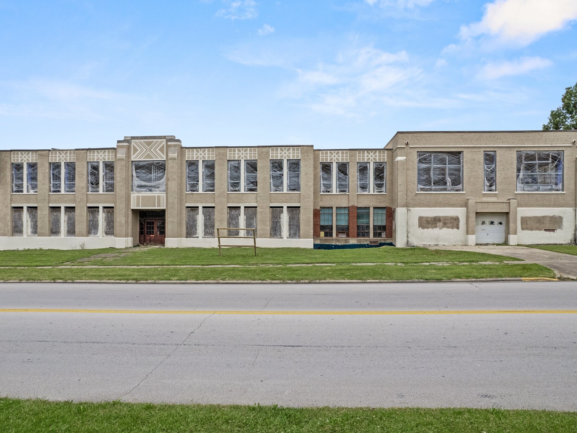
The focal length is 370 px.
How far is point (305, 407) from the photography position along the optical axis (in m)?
4.08

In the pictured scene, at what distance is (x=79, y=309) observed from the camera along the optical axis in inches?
347

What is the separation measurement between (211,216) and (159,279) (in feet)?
52.7

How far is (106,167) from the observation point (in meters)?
29.9

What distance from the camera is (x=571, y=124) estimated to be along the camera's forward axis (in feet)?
115

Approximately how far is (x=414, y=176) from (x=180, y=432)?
1042 inches

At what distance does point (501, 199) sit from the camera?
27.0 m

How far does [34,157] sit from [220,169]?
51.0 feet

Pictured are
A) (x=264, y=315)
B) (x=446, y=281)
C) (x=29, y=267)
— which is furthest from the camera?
(x=29, y=267)

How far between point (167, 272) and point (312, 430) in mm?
12551

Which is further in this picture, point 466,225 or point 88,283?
point 466,225

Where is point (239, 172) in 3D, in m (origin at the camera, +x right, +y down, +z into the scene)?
(-3.79, -3.43, 29.21)

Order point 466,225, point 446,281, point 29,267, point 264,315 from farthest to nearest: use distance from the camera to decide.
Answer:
1. point 466,225
2. point 29,267
3. point 446,281
4. point 264,315

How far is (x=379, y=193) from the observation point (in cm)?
2912

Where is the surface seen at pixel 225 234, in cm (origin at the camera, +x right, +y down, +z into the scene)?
(-488, 141, 2905)

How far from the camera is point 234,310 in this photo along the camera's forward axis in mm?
8548

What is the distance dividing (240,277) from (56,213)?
2371cm

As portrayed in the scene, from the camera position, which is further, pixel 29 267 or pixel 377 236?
pixel 377 236

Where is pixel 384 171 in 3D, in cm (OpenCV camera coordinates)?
(752, -350, 2924)

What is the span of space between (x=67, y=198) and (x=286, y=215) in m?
17.6

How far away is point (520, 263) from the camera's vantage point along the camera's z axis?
16.7 m

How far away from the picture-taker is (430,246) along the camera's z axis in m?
26.5

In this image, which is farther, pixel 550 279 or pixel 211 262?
pixel 211 262
